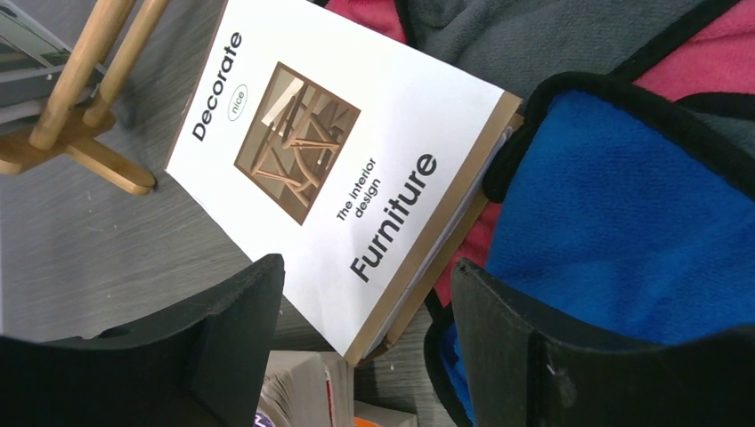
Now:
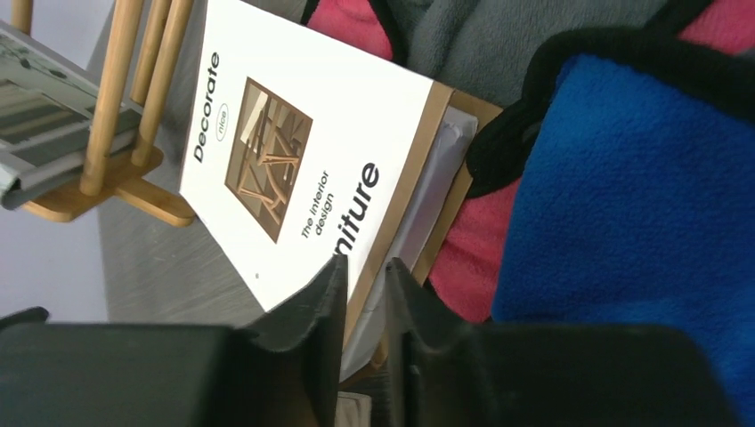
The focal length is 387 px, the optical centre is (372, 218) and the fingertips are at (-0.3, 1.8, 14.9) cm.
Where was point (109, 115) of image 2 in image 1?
[85, 66]
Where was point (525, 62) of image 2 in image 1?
[518, 88]
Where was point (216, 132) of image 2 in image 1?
[228, 111]
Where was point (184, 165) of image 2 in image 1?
[177, 141]
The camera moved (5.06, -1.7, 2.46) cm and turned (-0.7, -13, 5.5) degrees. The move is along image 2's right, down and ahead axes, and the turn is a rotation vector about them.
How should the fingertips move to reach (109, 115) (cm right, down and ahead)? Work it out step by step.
Same point in image 1: (85, 66)
Lens distortion: small
With the camera's turn undone = (85, 66) rotated by (0.7, 13, -5.5) degrees = (191, 101)
Shift in x = 191 - 109 = 82 px
Pixels from centre = 191 - 372 = -181 px
Depth = (focal length × move right - pixels from centre × move ahead) / shift = (387 × 5.06 - (-181) × 2.46) / 82 = (1958.22 - (-445.26)) / 82 = 2403.48 / 82 = 29.3 cm
Right of the camera ≈ -20.3 cm
Down from the camera ≈ -7.9 cm
From the fingertips = (right, down, depth) - fingertips = (-20.3, -7.9, 29.3) - (-0.3, 1.8, 14.9) = (-20.0, -9.7, 14.4) cm
Is that point where the fingertips would close? no
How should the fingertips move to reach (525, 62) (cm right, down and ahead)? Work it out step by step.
Same point in image 1: (518, 88)
Lens distortion: small
With the camera's turn undone = (518, 88) rotated by (0.7, 13, -5.5) degrees = (615, 47)
Shift in x = 615 - 525 = 90 px
Pixels from centre = 615 - 372 = 243 px
Depth = (focal length × move right - pixels from centre × move ahead) / shift = (387 × 5.06 - 243 × 2.46) / 90 = (1958.22 - 597.78) / 90 = 1360.44 / 90 = 15.1 cm
Right of the camera = (x - centre x) × depth / focal length = (525 - 372) × 15.1 / 387 = 6.0 cm
Down from the camera = (y - centre y) × depth / focal length = (62 - 218) × 15.1 / 387 = -6.1 cm
From the fingertips = (right, down, depth) - fingertips = (6.0, -6.1, 15.1) - (-0.3, 1.8, 14.9) = (6.3, -7.9, 0.2) cm
Is that point where the fingertips would close? no
